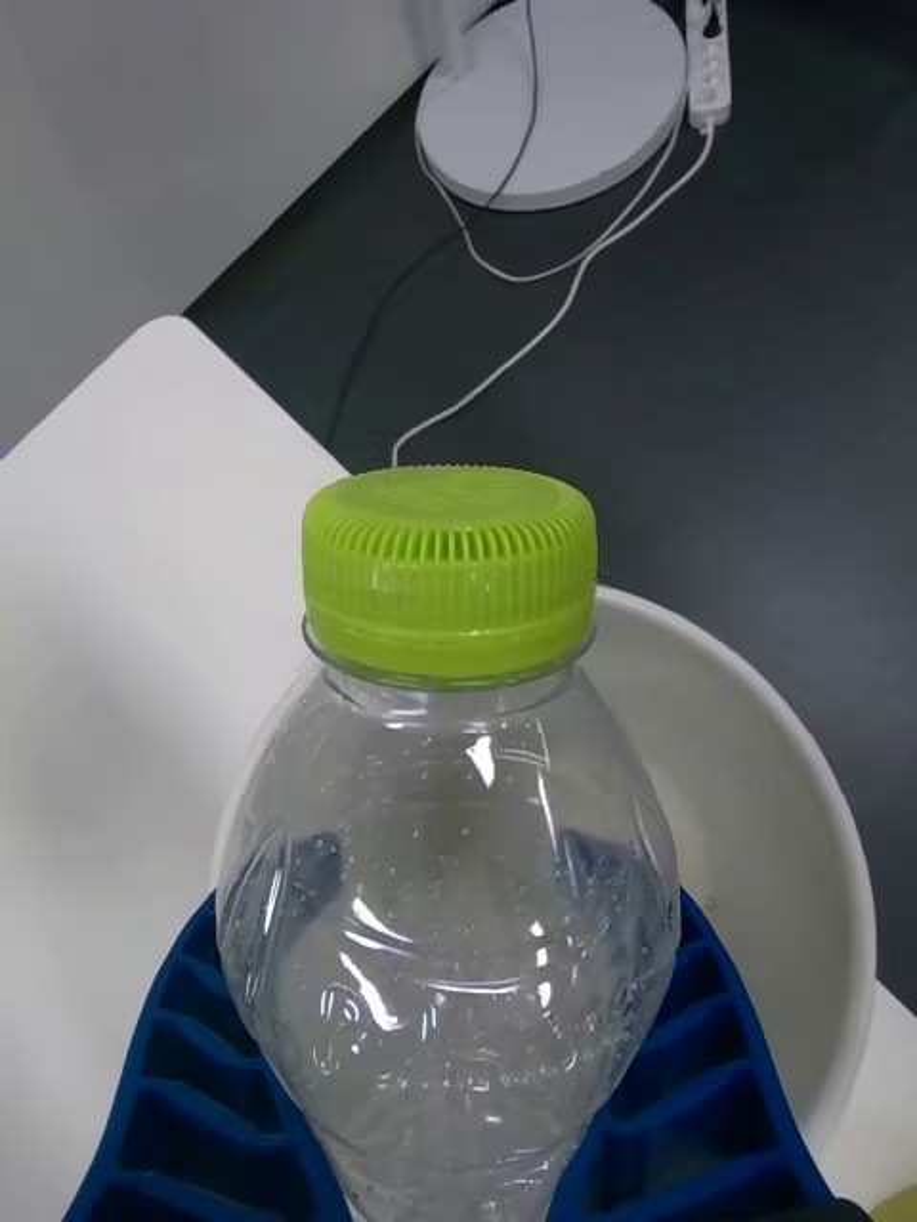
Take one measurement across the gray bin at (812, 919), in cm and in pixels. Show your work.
True span ≈ 13.8 cm
Edges: (649, 601), (864, 1051)
Span in the image = √((864 - 649)² + (1051 - 601)²) = 499 px
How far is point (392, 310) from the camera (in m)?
1.531
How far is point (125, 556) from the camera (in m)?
0.601
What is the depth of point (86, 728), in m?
0.563
